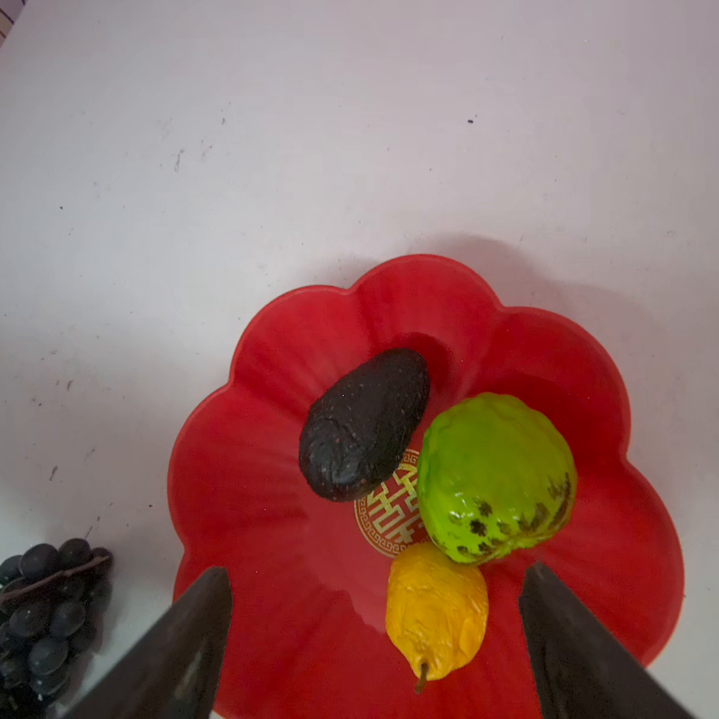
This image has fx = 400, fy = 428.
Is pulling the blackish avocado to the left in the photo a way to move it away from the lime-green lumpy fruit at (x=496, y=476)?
Yes.

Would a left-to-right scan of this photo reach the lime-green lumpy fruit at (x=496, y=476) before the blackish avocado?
No.

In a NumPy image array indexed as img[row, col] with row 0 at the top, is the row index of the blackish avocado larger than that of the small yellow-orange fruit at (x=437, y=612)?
No.

